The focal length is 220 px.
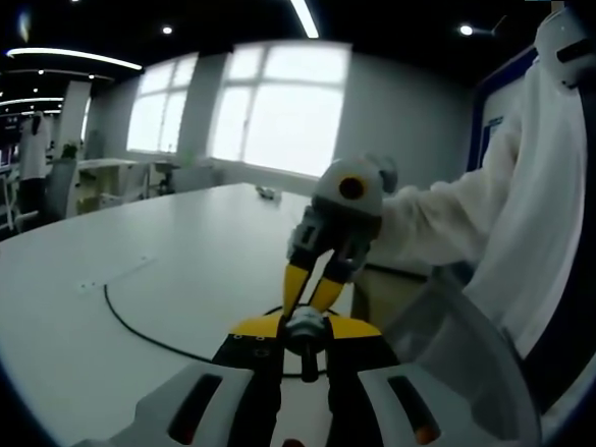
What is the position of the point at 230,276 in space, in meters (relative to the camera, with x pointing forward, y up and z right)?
(0.573, -0.149, -0.189)

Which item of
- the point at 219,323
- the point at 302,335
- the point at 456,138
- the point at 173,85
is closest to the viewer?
the point at 302,335

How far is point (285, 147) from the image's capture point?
2.413 metres

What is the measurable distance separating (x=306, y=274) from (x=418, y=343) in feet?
0.775

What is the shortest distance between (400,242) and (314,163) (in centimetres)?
218.3

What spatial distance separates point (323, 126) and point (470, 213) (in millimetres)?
2242

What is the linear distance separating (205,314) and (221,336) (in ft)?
0.244

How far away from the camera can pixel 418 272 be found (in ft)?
7.433

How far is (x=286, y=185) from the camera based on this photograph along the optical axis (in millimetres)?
2506

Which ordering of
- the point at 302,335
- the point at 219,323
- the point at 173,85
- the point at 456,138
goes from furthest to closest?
the point at 173,85 > the point at 456,138 > the point at 219,323 > the point at 302,335

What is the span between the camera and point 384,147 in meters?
2.080

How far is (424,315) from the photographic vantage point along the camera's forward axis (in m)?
0.263

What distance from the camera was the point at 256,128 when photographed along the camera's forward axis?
2444mm

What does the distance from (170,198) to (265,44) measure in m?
2.422

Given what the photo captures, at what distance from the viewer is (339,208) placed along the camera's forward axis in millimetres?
228

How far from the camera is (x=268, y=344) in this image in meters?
0.075

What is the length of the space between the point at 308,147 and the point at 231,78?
1492mm

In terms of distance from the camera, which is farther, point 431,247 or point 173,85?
point 173,85

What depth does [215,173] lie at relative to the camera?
8.910 feet

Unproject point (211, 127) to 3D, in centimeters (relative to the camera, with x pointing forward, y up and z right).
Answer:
(251.8, 127.3, -116.7)

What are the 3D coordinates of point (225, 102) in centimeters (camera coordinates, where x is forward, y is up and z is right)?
(244.8, 161.8, -98.2)

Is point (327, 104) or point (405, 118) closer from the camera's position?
point (405, 118)
